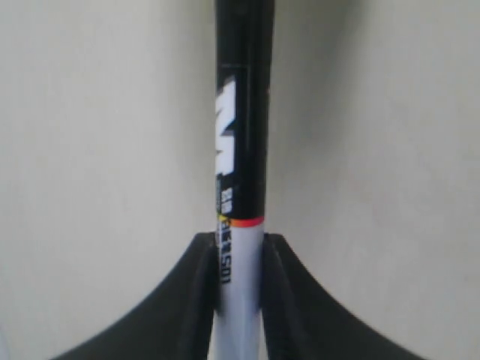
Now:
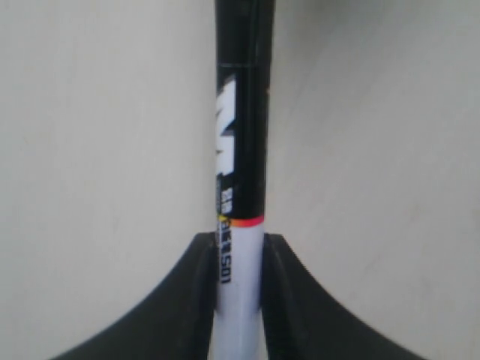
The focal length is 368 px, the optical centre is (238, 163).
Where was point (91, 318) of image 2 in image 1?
[138, 300]
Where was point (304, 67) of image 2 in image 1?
out of view
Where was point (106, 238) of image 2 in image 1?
[127, 202]
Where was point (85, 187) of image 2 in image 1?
[97, 157]
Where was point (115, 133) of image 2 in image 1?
[105, 86]
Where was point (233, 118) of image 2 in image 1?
moved
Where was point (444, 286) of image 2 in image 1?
[439, 74]
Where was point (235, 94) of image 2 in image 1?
moved
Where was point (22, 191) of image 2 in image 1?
[52, 190]
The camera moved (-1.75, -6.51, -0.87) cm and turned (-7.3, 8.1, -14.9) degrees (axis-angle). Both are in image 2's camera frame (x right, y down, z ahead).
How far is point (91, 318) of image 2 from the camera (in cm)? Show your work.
Same point in image 1: (138, 300)
Lens distortion: small
Without the rotation = (138, 300) rotated by (7.3, -8.1, 14.9) degrees = (57, 218)
Disparity in y = 218 - 318 = -100 px
Pixels from centre = 218 - 163 = 55 px
Depth = (focal length * move down - pixels from centre * move ahead) / disparity = (368 * (-6.51) - 55 * (-0.87)) / (-100) = (-2395.68 - (-47.85)) / (-100) = -2347.83 / (-100) = 23.5 cm
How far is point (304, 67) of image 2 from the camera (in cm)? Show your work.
Same point in image 1: out of view, so can't triangulate
Depth: about 12.1 cm
